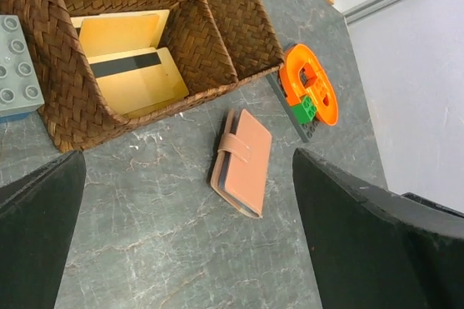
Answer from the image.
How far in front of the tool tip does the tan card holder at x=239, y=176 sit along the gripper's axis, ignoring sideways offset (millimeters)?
Estimated 109 millimeters.
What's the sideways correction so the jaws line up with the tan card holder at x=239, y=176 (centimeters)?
Close to 5.2 centimeters right.
